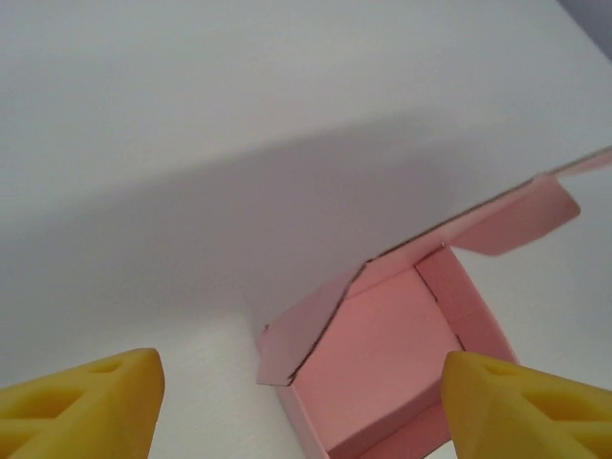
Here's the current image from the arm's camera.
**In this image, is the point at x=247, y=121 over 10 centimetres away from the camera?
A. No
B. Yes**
B

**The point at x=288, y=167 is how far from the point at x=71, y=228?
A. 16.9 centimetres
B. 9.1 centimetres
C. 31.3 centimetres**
A

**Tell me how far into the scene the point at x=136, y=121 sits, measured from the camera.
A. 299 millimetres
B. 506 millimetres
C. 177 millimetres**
A

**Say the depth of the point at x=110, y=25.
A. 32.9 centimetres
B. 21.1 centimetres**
A

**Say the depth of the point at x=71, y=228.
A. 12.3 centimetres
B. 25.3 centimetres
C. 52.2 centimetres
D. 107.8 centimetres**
B

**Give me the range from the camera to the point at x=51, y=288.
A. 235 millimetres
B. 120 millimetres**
A

